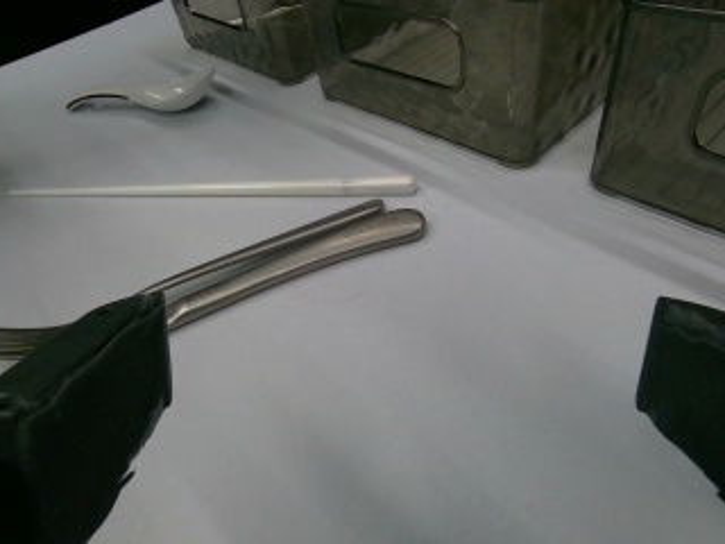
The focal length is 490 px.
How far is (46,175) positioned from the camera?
0.309 metres

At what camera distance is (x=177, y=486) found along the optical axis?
15.3cm

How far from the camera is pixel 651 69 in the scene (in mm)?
170

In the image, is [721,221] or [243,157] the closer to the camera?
[721,221]

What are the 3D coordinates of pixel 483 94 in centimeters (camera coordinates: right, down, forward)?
(5.3, -7.8, 21.7)

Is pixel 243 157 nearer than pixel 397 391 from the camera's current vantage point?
No

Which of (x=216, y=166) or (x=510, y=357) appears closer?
(x=510, y=357)

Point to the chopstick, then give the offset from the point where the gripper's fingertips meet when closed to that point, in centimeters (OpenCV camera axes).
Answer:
(216,187), offset (-8.5, -5.2, 14.9)

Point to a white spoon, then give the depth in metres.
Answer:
[155, 96], 0.335 metres

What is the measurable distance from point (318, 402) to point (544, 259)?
100mm

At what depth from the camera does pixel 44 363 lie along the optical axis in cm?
6.4

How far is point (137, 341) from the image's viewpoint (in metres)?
0.076

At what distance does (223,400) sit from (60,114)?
0.316 meters

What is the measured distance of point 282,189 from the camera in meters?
0.248

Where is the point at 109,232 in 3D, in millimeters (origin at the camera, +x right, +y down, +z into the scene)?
(-132, -21, 254)

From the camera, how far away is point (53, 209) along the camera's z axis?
11.02 inches

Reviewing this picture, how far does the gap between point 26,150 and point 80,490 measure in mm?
357

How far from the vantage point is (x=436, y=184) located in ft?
0.759

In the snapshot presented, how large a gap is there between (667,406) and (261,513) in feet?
0.368
